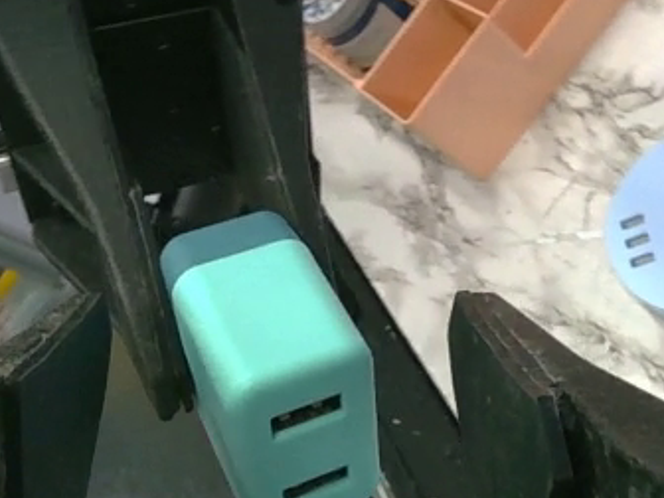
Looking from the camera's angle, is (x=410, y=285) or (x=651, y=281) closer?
(x=651, y=281)

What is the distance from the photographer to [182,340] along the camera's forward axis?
6.15 inches

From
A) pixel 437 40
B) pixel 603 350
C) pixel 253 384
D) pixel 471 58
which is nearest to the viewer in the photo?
pixel 253 384

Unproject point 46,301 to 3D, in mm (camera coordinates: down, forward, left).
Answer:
(56, 935, 311)

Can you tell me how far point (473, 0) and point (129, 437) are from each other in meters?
0.46

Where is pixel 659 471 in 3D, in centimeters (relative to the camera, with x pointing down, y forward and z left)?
(1.8, 7.0, -2.6)

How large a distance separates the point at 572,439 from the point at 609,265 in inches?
17.20

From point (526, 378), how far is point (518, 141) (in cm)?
49.9

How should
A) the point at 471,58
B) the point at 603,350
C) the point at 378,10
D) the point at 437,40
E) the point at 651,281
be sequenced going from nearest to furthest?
the point at 651,281
the point at 603,350
the point at 471,58
the point at 437,40
the point at 378,10

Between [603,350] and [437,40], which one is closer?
[603,350]

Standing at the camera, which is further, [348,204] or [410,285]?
[348,204]

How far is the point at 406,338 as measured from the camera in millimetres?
586

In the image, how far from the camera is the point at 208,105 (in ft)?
0.71

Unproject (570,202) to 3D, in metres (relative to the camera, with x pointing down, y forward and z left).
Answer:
(-0.029, 0.535, -0.148)

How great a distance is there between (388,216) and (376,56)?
0.460ft

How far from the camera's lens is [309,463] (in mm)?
147

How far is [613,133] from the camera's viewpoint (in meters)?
0.53

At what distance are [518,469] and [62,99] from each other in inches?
4.33

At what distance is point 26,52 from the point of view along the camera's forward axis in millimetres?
162

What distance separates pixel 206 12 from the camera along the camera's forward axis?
20.1 cm

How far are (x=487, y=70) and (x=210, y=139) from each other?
1.145 feet

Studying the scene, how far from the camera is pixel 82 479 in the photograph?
12.8cm

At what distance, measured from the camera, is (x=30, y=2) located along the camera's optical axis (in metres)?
0.16
